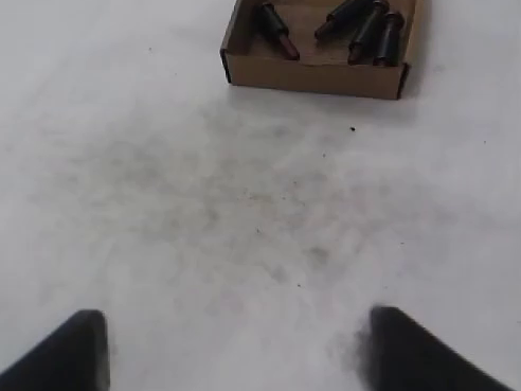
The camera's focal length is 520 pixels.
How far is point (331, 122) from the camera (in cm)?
43.2
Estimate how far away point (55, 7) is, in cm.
56.3
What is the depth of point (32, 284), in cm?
39.2
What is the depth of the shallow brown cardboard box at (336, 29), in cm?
42.9
